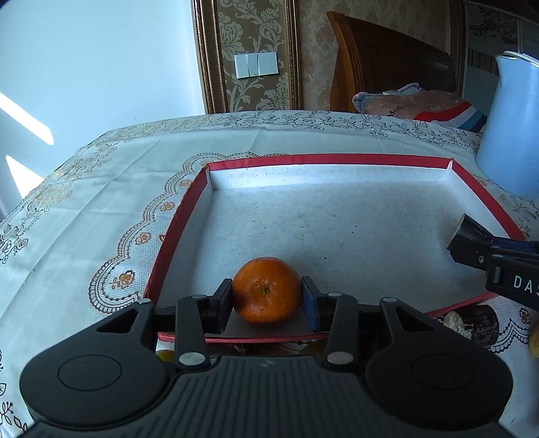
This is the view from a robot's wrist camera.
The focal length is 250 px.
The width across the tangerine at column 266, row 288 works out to 3.9 cm.
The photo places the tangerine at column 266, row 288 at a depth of 13.2 cm.
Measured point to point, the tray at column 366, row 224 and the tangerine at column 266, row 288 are 13.7 cm apart.
